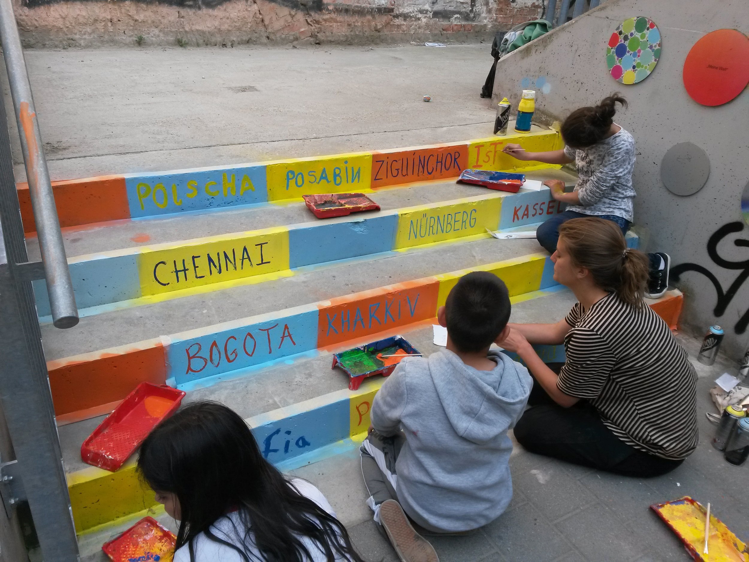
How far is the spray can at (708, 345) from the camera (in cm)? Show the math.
Endpoints: (718, 325), (704, 364)
True span ≈ 28.6 cm
Apparent span = √((718 − 704)² + (364 − 325)²) = 41 px
Focal length ≈ 560 px
Distance = focal length × true span / apparent span = 560 × 28.6 / 41 = 390.6 cm
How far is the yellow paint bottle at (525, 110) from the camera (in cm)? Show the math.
Endpoints: (529, 89), (522, 132)
True span ≈ 38.8 cm
Apparent span = √((529 − 522)² + (132 − 89)²) = 44 px
Distance = focal length × true span / apparent span = 560 × 38.8 / 44 = 493.8 cm
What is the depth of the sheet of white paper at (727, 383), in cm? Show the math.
Endpoints: (721, 388), (734, 376)
True span ≈ 11.3 cm
Apparent span = √((734 − 721)² + (388 − 376)²) = 18 px
Distance = focal length × true span / apparent span = 560 × 11.3 / 18 = 351.6 cm
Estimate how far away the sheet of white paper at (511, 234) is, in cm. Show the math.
Endpoints: (489, 233), (536, 234)
True span ≈ 36.2 cm
Apparent span = √((536 − 489)² + (234 − 233)²) = 47 px
Distance = focal length × true span / apparent span = 560 × 36.2 / 47 = 431.3 cm
